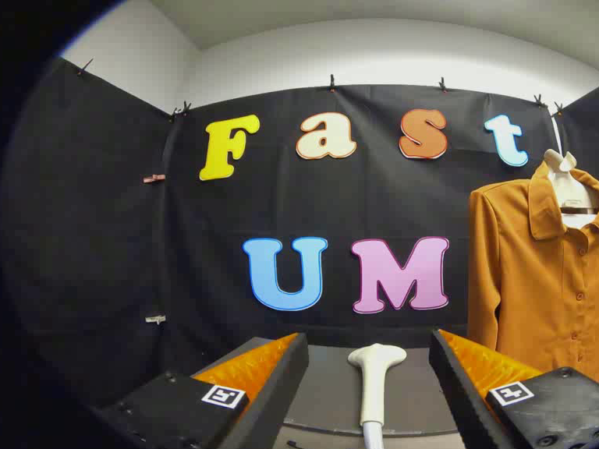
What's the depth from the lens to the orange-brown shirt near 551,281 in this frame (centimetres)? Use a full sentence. In camera coordinates, the orange-brown shirt near 551,281 has a depth of 27 centimetres.
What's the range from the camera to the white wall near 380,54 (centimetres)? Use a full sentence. Along the camera's viewing axis, the white wall near 380,54 is 99 centimetres out.
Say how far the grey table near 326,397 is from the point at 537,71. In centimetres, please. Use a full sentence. The segment joining the grey table near 326,397 and the point at 537,71 has a length of 203 centimetres.
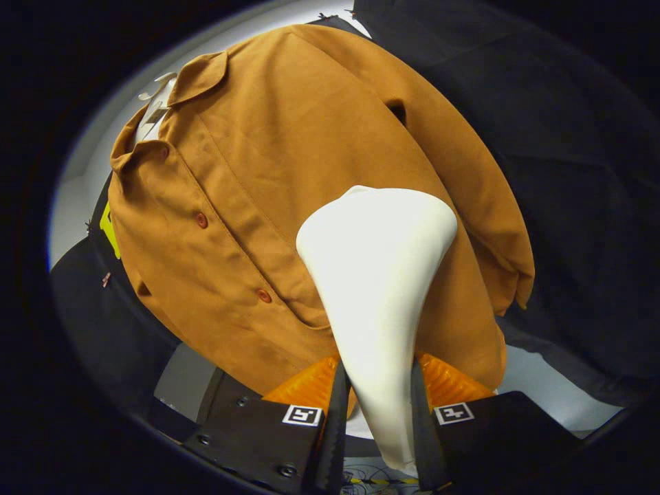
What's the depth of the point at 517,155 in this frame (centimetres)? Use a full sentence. In camera coordinates, the point at 517,155 has a depth of 38 centimetres.
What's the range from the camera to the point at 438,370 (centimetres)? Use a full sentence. Along the camera's viewing axis, the point at 438,370 is 9 centimetres out.
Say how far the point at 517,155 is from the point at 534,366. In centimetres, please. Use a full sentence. The segment joining the point at 517,155 and the point at 534,366 has a length of 106 centimetres.
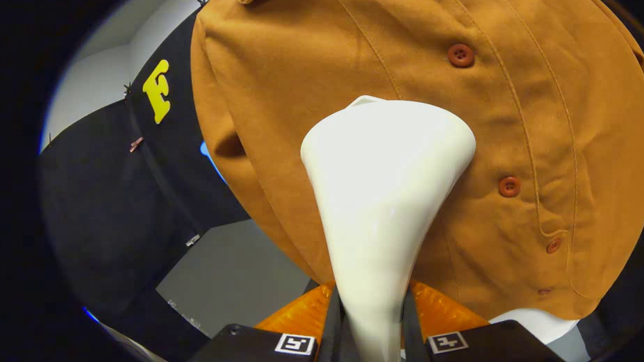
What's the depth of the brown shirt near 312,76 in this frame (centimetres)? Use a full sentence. In camera coordinates, the brown shirt near 312,76 has a depth of 15 centimetres.
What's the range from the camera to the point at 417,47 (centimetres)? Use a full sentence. Along the camera's viewing axis, the point at 417,47 is 11 centimetres out.
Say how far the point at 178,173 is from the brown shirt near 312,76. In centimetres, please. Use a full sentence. The segment joining the point at 178,173 and the brown shirt near 312,76 has a length of 124 centimetres.
